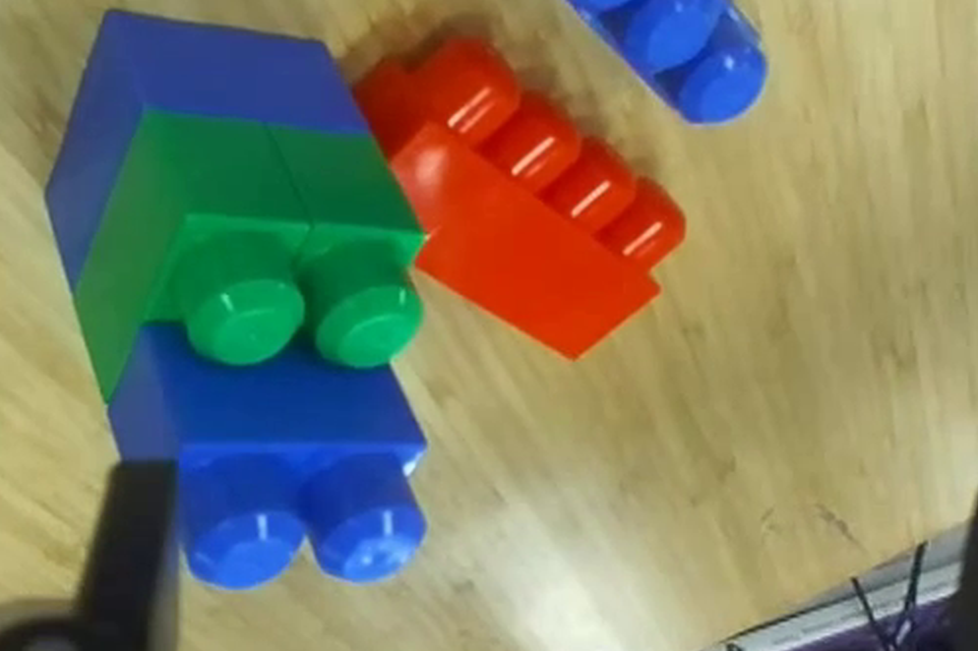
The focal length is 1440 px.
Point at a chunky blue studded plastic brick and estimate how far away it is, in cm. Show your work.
Pixel: (290, 433)
Endpoints: (267, 362), (267, 579)
Size in the image = 579 - 362 = 217 px
Physical size ~ 5.0 cm
Distance from the camera = focal length * physical size / size in the image = 1440 * 5.0 / 217 = 33.2 cm
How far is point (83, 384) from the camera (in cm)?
46.1
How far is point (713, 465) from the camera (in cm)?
62.2
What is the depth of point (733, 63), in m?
0.39
